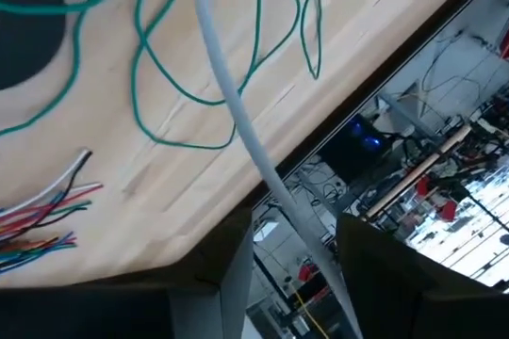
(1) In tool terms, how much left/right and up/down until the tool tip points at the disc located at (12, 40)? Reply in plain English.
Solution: Shift it 11.4 centimeters to the left and 6.2 centimeters up.
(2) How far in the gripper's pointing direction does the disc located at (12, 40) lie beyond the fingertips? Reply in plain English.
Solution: It's 3.7 centimeters.
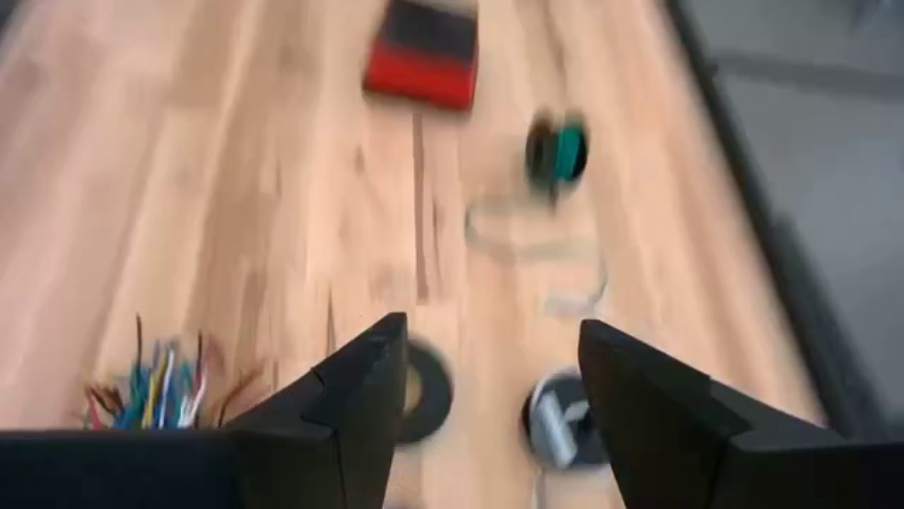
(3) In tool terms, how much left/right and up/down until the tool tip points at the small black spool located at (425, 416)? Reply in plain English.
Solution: Shift it 3.1 centimeters to the left and 15.9 centimeters down.
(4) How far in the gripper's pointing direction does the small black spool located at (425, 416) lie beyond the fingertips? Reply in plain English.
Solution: It's 16.2 centimeters.
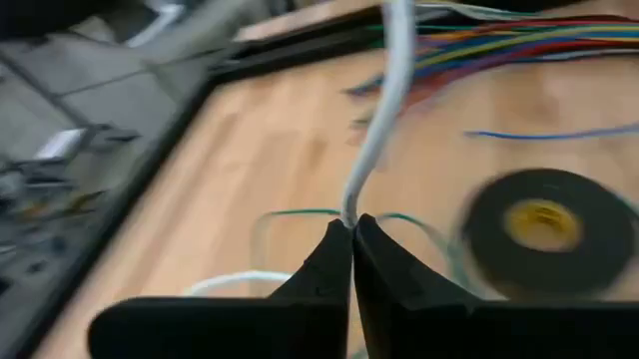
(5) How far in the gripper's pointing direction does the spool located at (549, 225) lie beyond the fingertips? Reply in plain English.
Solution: It's 5.2 centimeters.
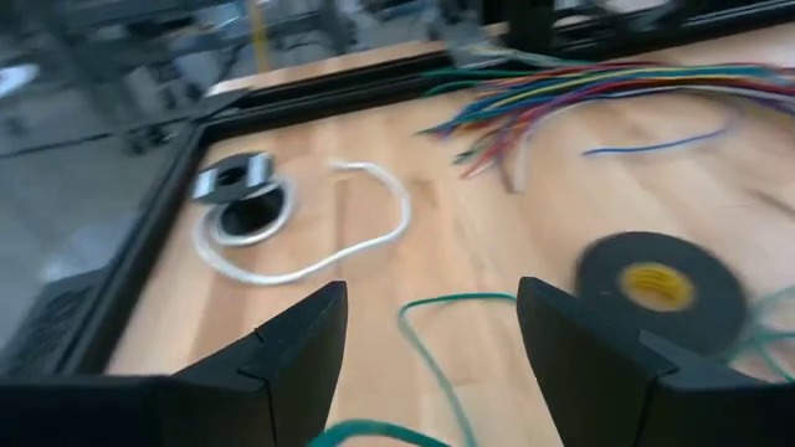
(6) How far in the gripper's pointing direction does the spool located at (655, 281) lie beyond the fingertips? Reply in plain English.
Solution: It's 9.3 centimeters.
